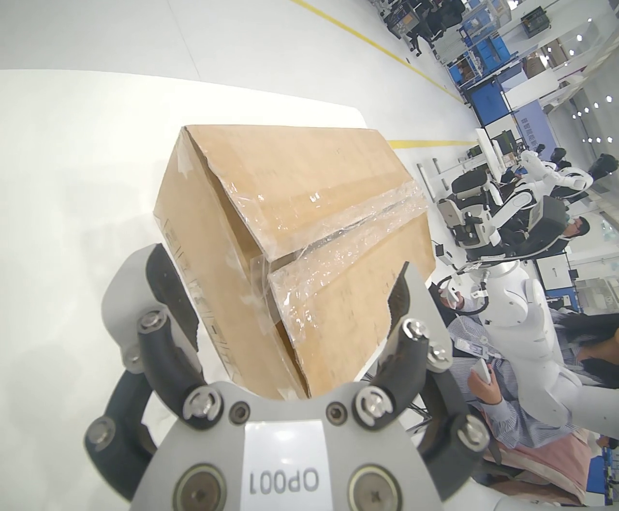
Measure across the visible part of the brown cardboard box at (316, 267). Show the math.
Physical span ≈ 23.3 cm
Edge pixels: (253, 126), (361, 368)
Span in the image = sqrt((361 - 253)^2 + (368 - 126)^2) = 265 px
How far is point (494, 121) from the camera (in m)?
5.703
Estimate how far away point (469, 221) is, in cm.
35.6
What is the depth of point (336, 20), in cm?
245.3
